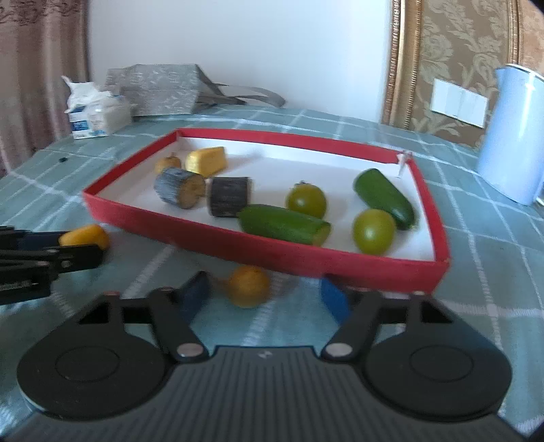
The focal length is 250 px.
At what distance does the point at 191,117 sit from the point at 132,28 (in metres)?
0.69

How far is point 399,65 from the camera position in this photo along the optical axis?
0.48 meters

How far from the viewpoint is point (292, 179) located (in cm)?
27.8

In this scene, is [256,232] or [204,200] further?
[204,200]

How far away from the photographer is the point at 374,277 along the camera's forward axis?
151mm

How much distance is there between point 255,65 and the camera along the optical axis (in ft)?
2.27

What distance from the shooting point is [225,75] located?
73.7cm

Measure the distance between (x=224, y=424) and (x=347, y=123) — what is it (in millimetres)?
553

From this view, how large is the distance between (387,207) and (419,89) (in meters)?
0.52

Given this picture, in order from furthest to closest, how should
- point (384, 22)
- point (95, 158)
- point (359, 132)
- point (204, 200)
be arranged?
1. point (384, 22)
2. point (359, 132)
3. point (95, 158)
4. point (204, 200)

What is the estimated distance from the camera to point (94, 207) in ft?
0.67

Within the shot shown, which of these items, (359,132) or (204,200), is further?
(359,132)

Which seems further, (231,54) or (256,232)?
(231,54)

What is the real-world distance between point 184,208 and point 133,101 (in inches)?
18.20

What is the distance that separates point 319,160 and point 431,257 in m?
0.19

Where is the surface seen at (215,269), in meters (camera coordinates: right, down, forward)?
(-0.035, 0.038, 0.176)

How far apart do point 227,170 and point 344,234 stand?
0.514 ft

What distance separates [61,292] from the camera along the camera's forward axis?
0.14 meters

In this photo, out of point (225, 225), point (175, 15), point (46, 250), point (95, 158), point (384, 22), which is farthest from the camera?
point (175, 15)

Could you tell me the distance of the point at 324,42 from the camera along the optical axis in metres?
0.59

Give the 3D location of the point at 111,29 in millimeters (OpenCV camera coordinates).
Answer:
(-659, -807, 720)

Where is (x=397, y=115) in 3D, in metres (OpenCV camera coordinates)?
(0.346, -0.260, 0.554)

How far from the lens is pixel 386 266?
0.465ft
